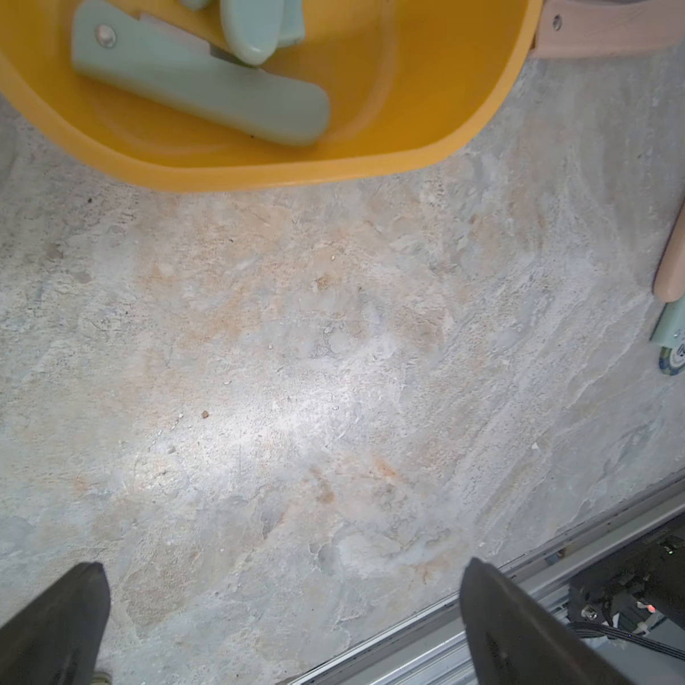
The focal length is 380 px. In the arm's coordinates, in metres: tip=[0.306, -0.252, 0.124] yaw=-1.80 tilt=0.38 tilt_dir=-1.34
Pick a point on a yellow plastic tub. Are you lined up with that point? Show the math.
Yellow plastic tub: pixel (416, 65)
Where the gripper would land: (214, 399)
Gap right in the picture ≈ 0.086 m
Gap up in the picture ≈ 0.137 m
Picture right, in the arm's axes = (cos(yaw), sin(yaw)) = (cos(-1.80), sin(-1.80)) = (-0.227, -0.974)
Picture up, in the arm's axes = (-sin(yaw), cos(yaw)) = (0.974, -0.227)
Move = gap right × picture right + gap up × picture up = 0.086 × (-0.227, -0.974) + 0.137 × (0.974, -0.227) = (0.114, -0.115) m
New position = tip + move = (0.306, -0.252) + (0.114, -0.115) = (0.420, -0.367) m
Length of the move = √(0.114² + (-0.115)²) = 0.162 m
Lined up (within 0.02 m)? 0.162 ≥ 0.02, so no
